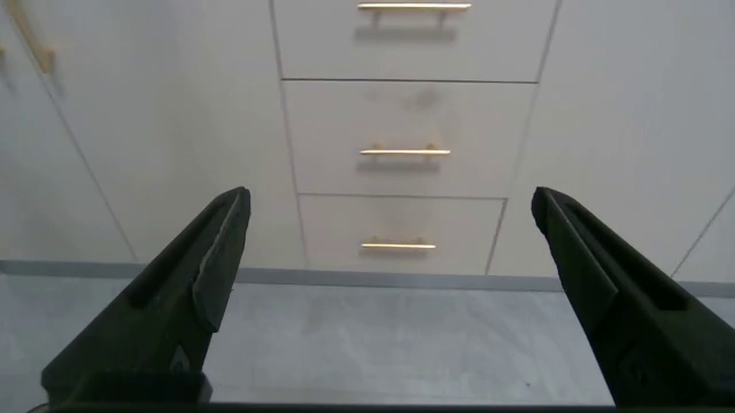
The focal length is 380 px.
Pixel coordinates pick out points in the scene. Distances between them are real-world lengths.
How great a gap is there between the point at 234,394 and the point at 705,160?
92.0cm

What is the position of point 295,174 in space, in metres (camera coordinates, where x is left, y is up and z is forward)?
(0.120, 0.055, 0.649)

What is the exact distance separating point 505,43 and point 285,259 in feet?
1.832

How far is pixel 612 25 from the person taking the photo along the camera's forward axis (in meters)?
0.493

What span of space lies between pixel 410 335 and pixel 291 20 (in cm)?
62.6

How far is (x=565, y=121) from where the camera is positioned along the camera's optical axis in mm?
575

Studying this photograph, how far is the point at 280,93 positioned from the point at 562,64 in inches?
16.12

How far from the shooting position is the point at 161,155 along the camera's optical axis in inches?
25.07

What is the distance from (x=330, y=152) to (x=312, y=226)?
0.168 metres

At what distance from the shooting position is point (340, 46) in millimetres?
522

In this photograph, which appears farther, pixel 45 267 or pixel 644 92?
pixel 45 267

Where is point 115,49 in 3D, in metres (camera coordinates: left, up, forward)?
(0.359, 0.226, 0.534)

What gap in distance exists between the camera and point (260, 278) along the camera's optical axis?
879 mm

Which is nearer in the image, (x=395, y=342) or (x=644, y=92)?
(x=644, y=92)

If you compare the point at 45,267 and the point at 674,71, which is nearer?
the point at 674,71

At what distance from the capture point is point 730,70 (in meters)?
0.522

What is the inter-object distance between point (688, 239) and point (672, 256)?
49mm

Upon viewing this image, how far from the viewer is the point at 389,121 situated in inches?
23.01

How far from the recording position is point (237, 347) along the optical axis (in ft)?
2.531

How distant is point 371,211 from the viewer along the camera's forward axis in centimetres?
69.1

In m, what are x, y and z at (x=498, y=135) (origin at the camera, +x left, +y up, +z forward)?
(-0.213, 0.113, 0.593)
